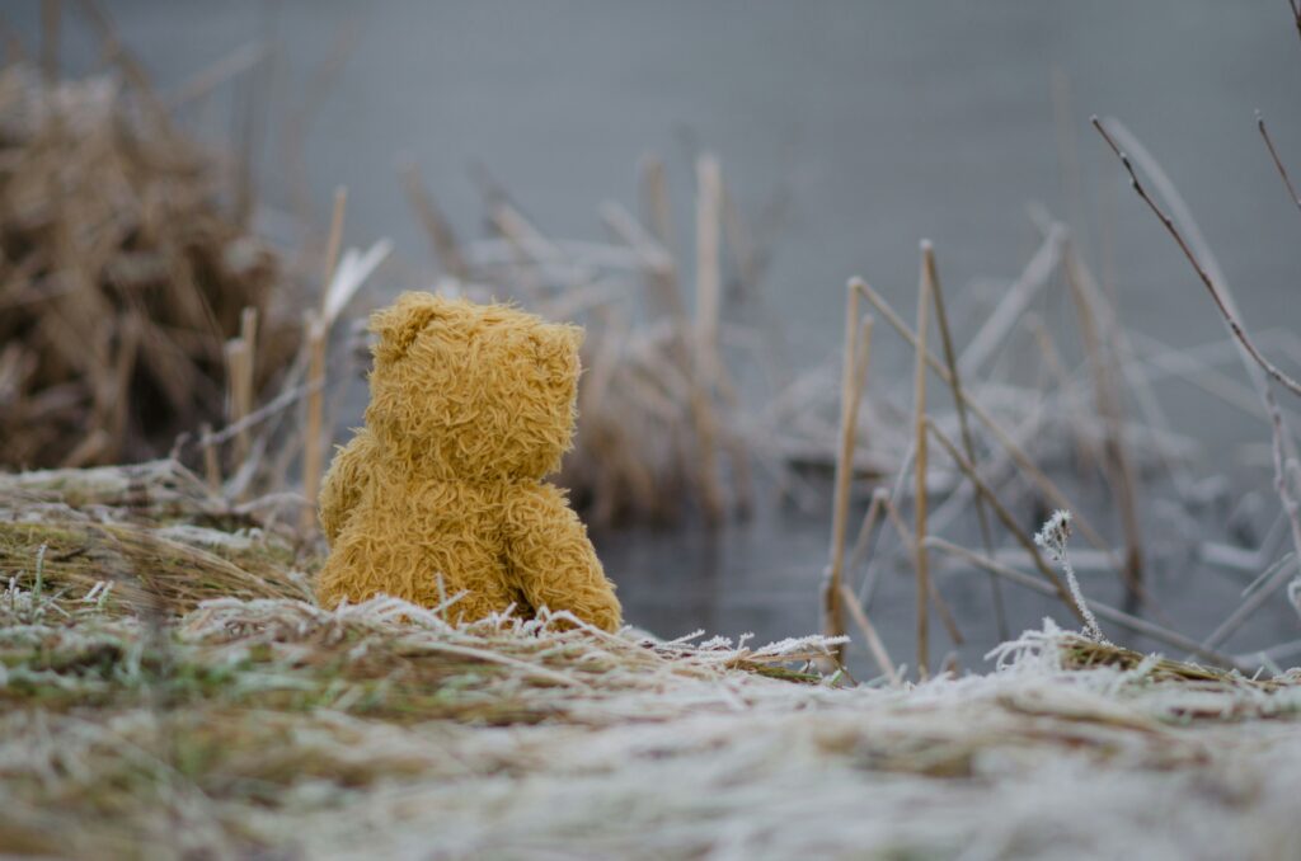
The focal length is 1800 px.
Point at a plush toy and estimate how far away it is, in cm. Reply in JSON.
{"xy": [464, 470], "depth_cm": 114.0}
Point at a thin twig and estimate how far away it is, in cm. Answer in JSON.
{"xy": [1095, 606], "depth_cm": 144.3}
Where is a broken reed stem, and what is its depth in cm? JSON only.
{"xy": [920, 475], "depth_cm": 145.6}
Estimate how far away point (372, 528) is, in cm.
113.6
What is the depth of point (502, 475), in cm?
114.9
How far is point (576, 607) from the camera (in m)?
1.145
